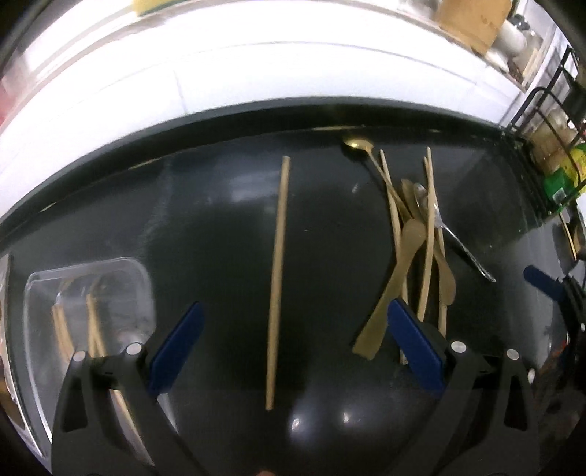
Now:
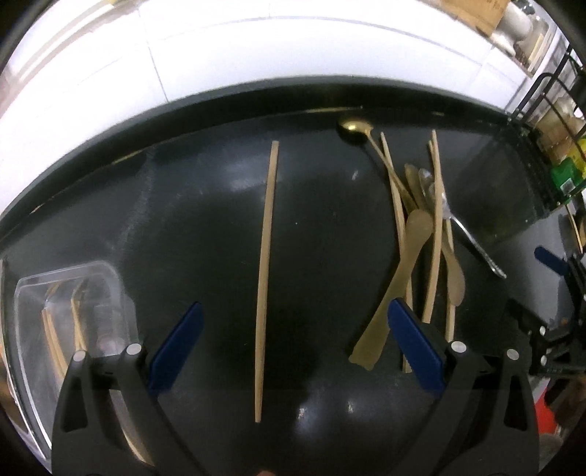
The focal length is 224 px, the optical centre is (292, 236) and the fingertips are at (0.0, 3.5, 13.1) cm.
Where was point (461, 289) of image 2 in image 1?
[452, 290]
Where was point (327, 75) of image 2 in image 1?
[333, 96]
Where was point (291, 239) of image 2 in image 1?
[298, 244]
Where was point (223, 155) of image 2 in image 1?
[238, 166]
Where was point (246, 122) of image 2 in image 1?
[259, 137]
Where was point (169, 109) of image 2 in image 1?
[189, 121]
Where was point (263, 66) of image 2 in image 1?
[276, 86]
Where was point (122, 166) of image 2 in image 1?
[140, 171]
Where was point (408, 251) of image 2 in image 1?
[403, 256]
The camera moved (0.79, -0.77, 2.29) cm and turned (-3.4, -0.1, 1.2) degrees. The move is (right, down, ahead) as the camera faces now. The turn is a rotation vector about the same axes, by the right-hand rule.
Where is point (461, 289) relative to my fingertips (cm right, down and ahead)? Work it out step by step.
In image 1: (452, 290)
Lens distortion: large, but it mostly cancels out here
Corrected for the turn = (452, 290) rotated by (3.4, 0.1, -1.2) degrees = (452, 273)
Disparity in y = 273 - 289 = -16 px
Pixels from centre = 273 - 236 = 37 px
Depth = (focal length × move down - pixels from centre × move ahead) / disparity = (224 × (-0.77) - 37 × 2.29) / (-16) = (-172.48 - 84.73) / (-16) = -257.21 / (-16) = 16.1 cm
Right of the camera ≈ 15.7 cm
Down from the camera ≈ 4.9 cm
Offset = (right, down, depth) - fingertips = (15.7, 4.9, 16.1) - (0.0, 3.5, 13.1) = (15.7, 1.4, 3.0) cm
Would the fingertips close on that exact spot? no
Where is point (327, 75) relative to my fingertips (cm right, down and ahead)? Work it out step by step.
In image 1: (333, 96)
Lens distortion: too large to triangulate
Depth by eye ≈ 21.0 cm
Right of the camera ≈ 4.0 cm
Down from the camera ≈ -18.8 cm
Offset = (right, down, depth) - fingertips = (4.0, -18.8, 21.0) - (0.0, 3.5, 13.1) = (4.0, -22.3, 7.9) cm
Would the fingertips close on that exact spot? no
